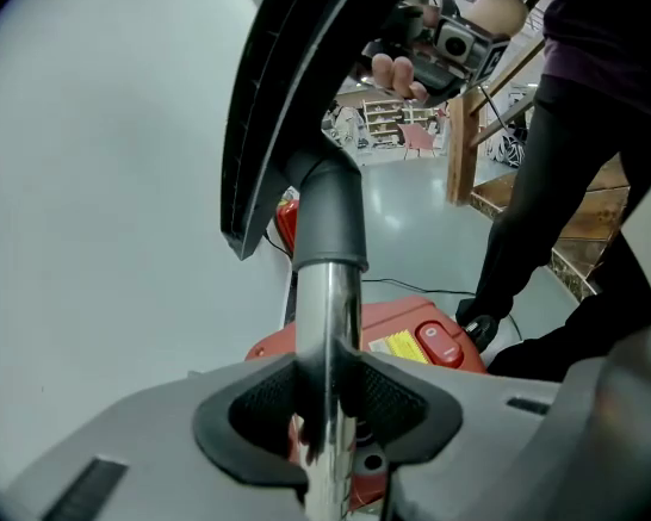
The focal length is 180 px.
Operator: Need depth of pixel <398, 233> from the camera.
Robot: about 43.7 in
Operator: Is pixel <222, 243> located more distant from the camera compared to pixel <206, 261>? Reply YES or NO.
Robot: YES
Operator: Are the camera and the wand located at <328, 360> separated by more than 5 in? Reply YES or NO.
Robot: NO
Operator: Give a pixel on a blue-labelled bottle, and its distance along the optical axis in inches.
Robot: not visible
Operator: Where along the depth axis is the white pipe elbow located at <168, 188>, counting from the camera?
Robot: not found
